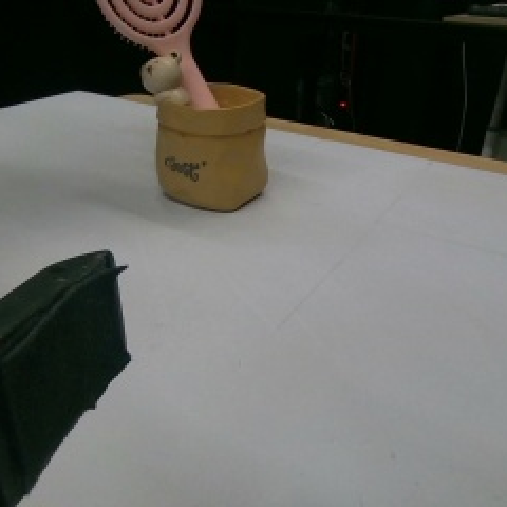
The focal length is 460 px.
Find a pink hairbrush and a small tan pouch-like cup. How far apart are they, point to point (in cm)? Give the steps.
Pink hairbrush: pixel (155, 22), depth ≈ 31.5 cm
Small tan pouch-like cup: pixel (210, 142), depth ≈ 30.9 cm
Offset in the image plane ≈ 9.4 cm
Depth offset = 31.5 − 30.9 = 0.6 cm
Total distance = √(offset in the image plane² + depth offset²) = √(9.4² + 0.6²) = 9.4 cm
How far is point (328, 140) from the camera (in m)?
0.489
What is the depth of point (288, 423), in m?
0.182
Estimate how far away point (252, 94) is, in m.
0.339
